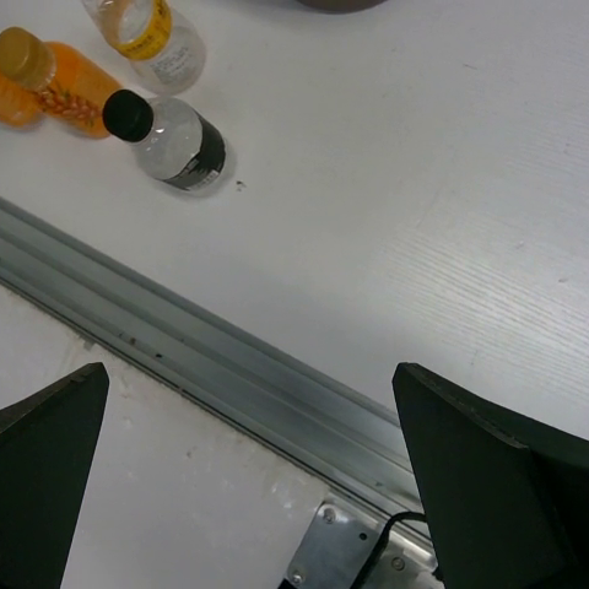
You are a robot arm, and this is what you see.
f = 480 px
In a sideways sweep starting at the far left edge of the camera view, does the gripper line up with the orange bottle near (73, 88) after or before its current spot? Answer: before
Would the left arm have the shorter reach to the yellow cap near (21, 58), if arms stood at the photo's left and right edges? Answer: yes
